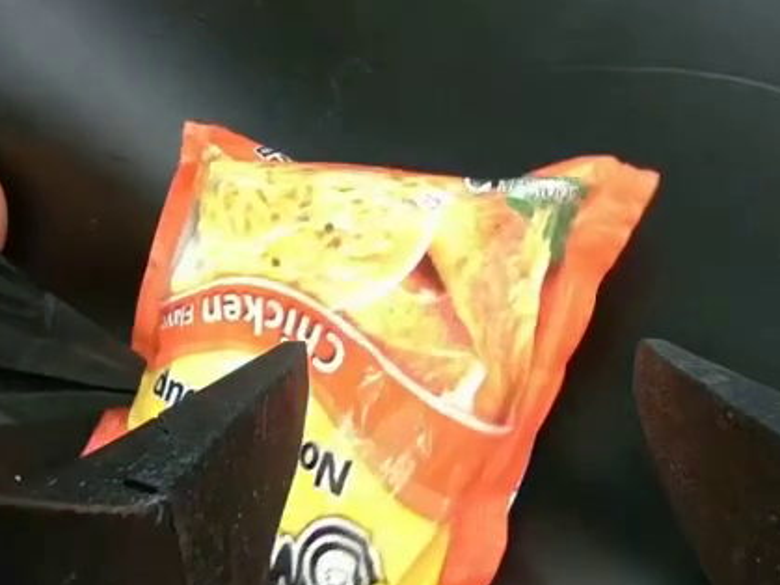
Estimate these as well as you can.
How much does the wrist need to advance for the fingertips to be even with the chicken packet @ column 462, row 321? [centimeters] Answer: 3.8 centimeters or so.
